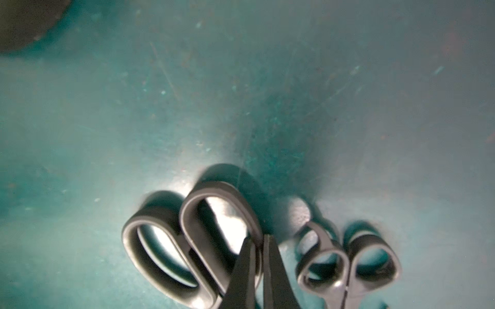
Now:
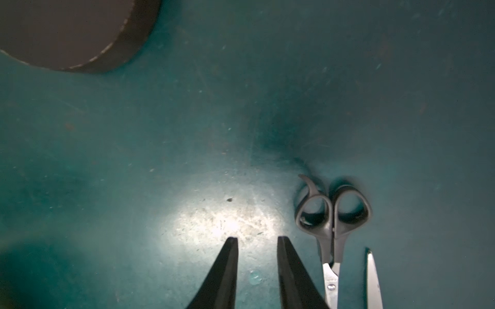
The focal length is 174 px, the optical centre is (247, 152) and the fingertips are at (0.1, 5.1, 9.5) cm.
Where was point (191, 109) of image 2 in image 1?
[151, 118]
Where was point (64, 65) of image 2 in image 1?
out of view
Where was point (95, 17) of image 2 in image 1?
out of view
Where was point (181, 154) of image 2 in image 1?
[137, 180]
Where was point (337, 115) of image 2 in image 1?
[367, 138]
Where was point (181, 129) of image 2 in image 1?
[136, 145]
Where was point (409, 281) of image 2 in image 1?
out of view
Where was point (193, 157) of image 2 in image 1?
[155, 185]
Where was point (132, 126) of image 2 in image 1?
[63, 136]
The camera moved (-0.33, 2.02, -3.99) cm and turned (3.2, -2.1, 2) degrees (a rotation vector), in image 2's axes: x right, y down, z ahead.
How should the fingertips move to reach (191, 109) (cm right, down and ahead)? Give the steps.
In image 1: (151, 118)
Lens distortion: small
Without the rotation = (151, 118) rotated by (-3.2, 2.1, -2) degrees = (159, 132)
Parallax in x = 159 - 191 = -32 px
Pixels from centre = 159 - 247 = -88 px
Depth = (focal length × move right - pixels from centre × move ahead) / parallax = (174 × (-0.33) - (-88) × (-3.99)) / (-32) = (-57.42 - 351.12) / (-32) = -408.54 / (-32) = 12.8 cm
Right of the camera ≈ -4.1 cm
Down from the camera ≈ -3.0 cm
Offset = (right, down, depth) - fingertips = (-4.1, -3.0, 12.8) - (0.1, 5.1, 9.5) = (-4.2, -8.1, 3.3) cm
Between the fingers? no
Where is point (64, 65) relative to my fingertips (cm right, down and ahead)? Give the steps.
In image 1: out of view, so can't triangulate
Depth ≈ 10.5 cm
Right of the camera ≈ -11.2 cm
Down from the camera ≈ -5.0 cm
Offset = (right, down, depth) - fingertips = (-11.2, -5.0, 10.5) - (0.1, 5.1, 9.5) = (-11.3, -10.1, 1.0) cm
Between the fingers? no
